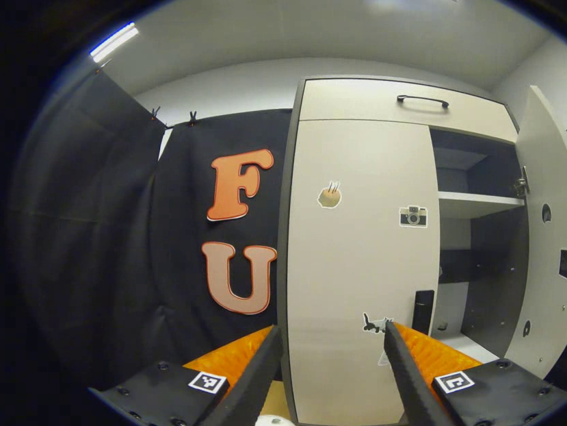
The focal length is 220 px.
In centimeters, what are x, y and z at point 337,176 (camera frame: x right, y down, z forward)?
(9.1, -7.3, 36.6)

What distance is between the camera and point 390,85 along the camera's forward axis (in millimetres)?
380

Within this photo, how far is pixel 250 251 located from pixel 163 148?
0.767 m

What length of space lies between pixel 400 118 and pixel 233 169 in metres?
0.699

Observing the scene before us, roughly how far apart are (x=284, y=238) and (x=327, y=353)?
0.248 meters

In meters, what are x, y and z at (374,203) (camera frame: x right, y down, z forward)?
(0.149, -0.020, 0.338)

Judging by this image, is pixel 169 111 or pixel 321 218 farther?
pixel 169 111

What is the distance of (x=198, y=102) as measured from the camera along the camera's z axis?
1647 millimetres

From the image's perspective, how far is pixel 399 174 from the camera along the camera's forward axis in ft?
1.100

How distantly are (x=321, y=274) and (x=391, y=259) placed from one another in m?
0.118

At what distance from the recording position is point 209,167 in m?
0.932

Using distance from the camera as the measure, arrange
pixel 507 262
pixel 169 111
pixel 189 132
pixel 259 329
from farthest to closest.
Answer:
pixel 169 111 > pixel 189 132 > pixel 259 329 > pixel 507 262

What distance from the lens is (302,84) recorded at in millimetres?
444

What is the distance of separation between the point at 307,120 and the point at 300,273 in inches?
13.09

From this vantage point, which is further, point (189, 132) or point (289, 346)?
point (189, 132)

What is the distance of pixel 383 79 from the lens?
39.2 centimetres

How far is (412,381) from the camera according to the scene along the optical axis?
54mm

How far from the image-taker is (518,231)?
27.8cm

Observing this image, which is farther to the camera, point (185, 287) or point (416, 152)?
point (185, 287)

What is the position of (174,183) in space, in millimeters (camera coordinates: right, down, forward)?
(-510, -158, 912)

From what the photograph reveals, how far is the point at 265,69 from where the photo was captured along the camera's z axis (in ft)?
5.065

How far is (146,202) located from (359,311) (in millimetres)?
924

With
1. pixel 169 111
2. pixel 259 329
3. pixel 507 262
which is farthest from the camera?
pixel 169 111
